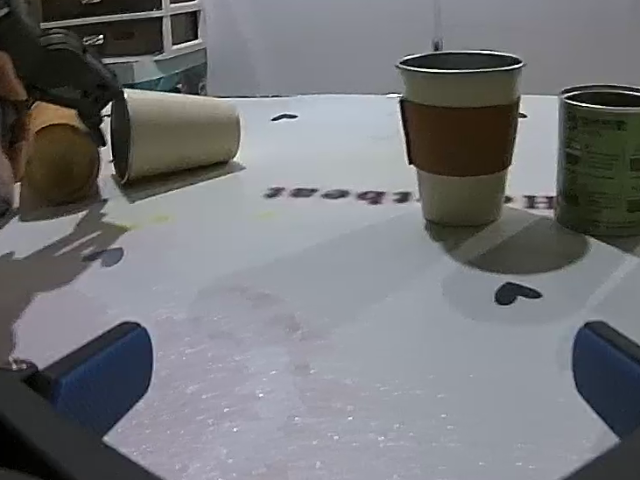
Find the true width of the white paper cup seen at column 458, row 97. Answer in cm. That'd be about 6.8 centimeters.
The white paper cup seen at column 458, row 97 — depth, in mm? Somewhere near 380 millimeters.
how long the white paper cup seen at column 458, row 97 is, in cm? That's around 12.0 centimeters.
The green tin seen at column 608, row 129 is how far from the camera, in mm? About 367 millimeters.
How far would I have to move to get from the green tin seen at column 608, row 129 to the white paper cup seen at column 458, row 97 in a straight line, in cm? approx 9.2 centimeters
